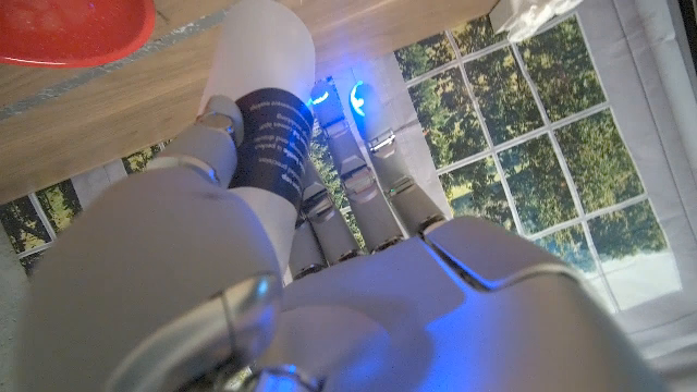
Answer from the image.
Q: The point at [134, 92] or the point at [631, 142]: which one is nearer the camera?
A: the point at [134, 92]
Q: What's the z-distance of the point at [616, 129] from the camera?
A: roughly 52.3 centimeters
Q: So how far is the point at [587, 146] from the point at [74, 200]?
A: roughly 122.3 centimeters
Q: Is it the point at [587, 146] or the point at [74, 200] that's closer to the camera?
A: the point at [587, 146]
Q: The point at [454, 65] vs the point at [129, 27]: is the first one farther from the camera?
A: yes
